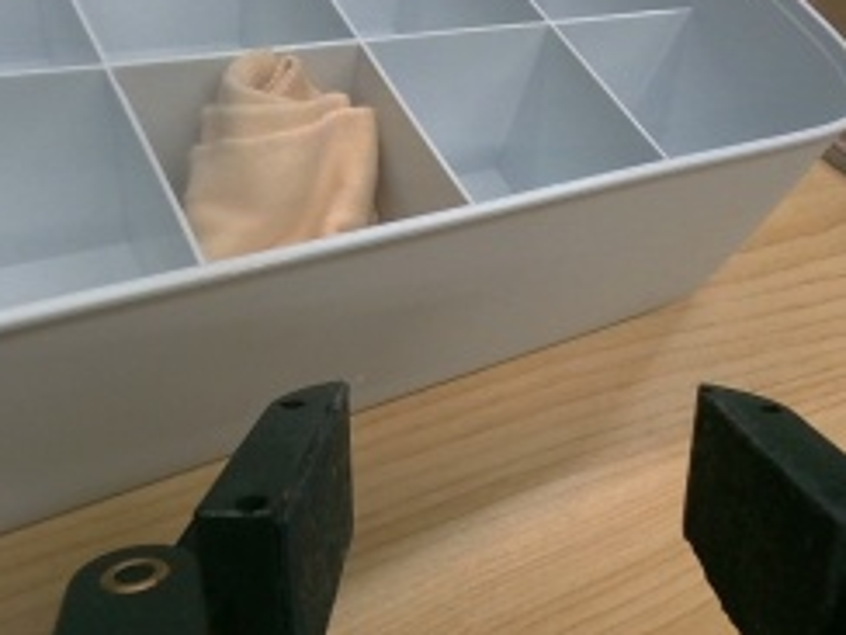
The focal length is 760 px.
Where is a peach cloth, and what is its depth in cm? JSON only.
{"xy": [286, 154], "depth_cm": 17.2}
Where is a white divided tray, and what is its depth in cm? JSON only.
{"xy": [549, 279], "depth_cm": 17.9}
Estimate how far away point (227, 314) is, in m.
0.13
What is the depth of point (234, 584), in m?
0.07
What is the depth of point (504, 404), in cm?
21.3
